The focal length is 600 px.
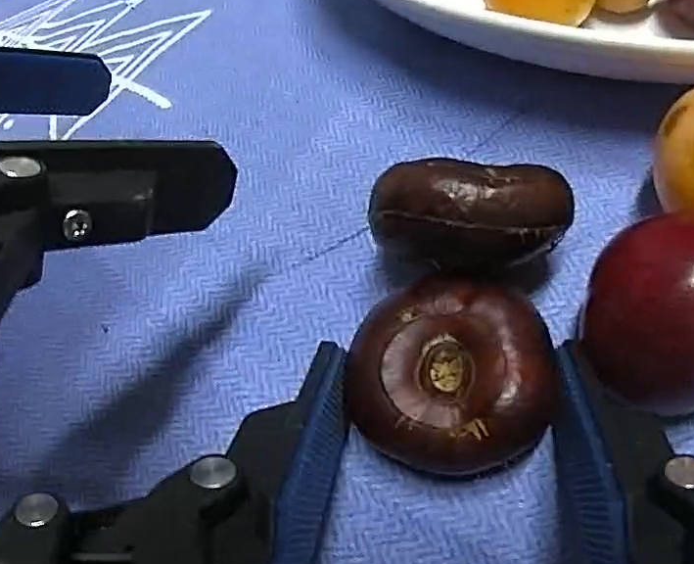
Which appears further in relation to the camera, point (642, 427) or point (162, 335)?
point (162, 335)

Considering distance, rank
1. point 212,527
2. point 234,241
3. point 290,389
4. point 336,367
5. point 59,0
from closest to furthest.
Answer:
point 212,527 < point 336,367 < point 290,389 < point 234,241 < point 59,0

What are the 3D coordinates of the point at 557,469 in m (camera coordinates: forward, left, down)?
(0.115, -0.042, 0.040)

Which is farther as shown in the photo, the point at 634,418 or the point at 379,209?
the point at 379,209

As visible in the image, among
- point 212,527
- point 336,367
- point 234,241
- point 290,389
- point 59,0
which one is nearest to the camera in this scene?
point 212,527

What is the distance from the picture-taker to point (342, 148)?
17.3cm

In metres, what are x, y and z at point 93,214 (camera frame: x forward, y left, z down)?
(0.093, 0.042, -0.010)

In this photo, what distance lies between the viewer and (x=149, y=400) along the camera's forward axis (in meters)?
0.144

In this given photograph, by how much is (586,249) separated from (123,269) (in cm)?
12.7

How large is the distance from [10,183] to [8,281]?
1.5cm

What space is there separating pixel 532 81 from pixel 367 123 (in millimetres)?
53

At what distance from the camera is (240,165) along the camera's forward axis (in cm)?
18.1

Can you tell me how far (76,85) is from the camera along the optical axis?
16.1 centimetres

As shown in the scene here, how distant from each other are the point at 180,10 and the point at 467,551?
0.774 feet

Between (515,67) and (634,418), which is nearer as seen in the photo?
(634,418)

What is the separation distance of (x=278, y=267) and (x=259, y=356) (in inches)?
0.99

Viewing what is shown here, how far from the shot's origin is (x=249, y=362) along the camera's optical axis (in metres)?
0.144

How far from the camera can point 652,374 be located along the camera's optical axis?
98mm

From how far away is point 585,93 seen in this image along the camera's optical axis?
0.541ft

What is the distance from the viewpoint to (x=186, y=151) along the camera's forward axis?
10.9 centimetres

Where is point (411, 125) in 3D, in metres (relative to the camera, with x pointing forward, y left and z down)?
(0.173, -0.019, -0.046)

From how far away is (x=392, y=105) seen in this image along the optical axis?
179 mm

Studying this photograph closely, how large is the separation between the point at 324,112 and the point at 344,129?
0.010 m
